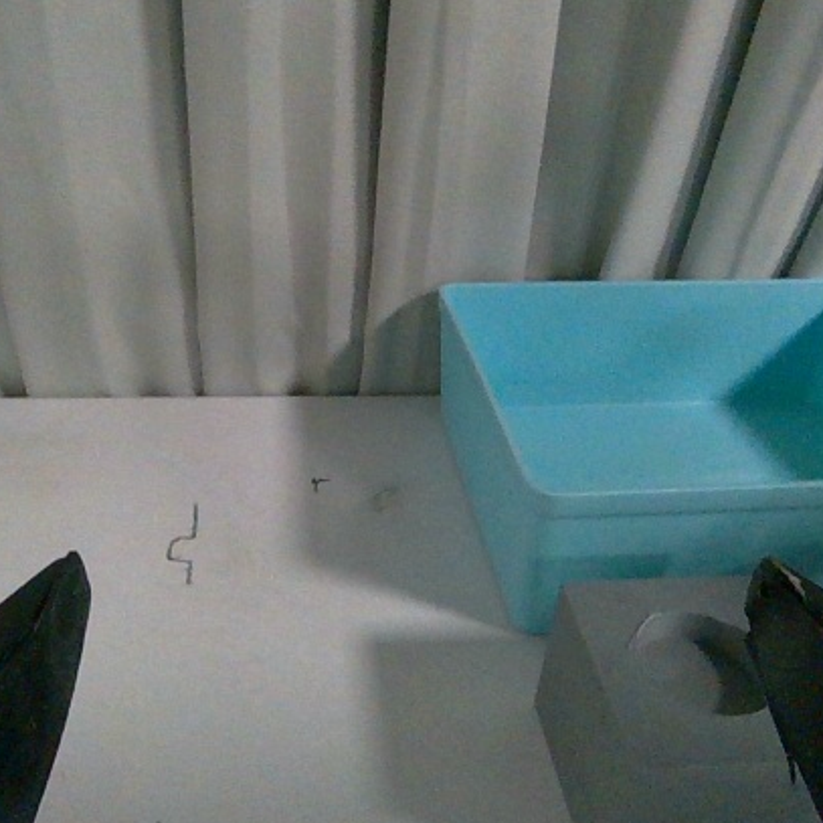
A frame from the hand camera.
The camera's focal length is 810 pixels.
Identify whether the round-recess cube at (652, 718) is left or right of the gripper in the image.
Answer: right
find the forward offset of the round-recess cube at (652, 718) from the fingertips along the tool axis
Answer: roughly 4.4 in
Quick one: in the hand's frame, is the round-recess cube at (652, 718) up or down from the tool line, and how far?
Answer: down: 6.8 in
